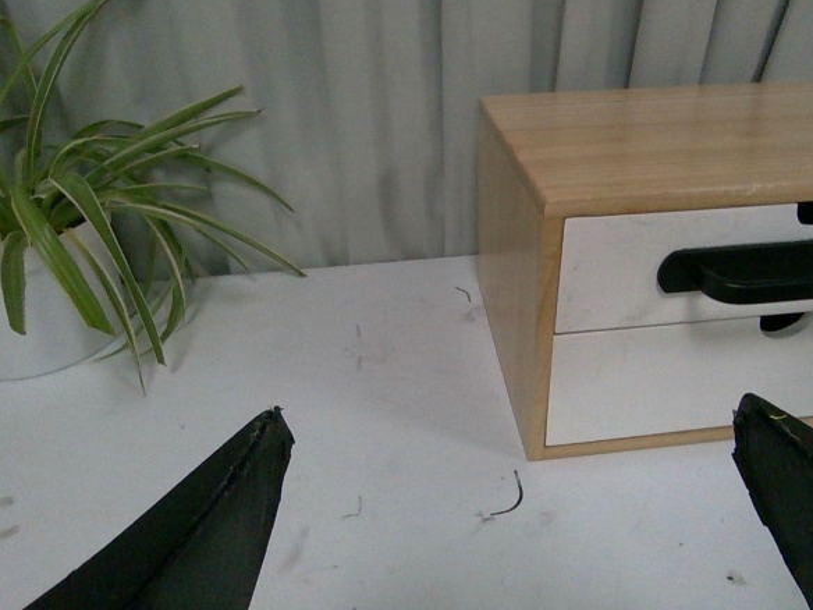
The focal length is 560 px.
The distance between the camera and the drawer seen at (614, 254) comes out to 32.0 centimetres.
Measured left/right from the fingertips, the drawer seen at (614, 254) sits 8.9 centimetres right.
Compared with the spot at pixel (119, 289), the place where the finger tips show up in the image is lower.
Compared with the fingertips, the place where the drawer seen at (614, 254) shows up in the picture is higher.
